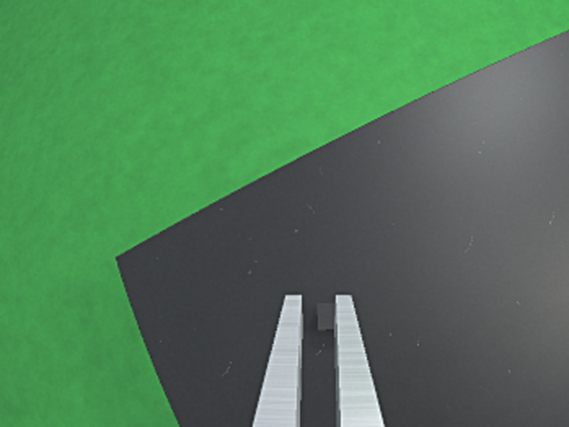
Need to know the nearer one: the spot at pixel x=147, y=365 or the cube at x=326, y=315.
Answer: The cube at x=326, y=315.
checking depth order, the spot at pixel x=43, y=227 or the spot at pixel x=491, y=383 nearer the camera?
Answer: The spot at pixel x=491, y=383 is nearer.
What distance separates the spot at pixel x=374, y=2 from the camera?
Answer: I'd estimate 1429 mm.
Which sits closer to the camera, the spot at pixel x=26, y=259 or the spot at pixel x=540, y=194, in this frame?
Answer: The spot at pixel x=540, y=194, it seems.
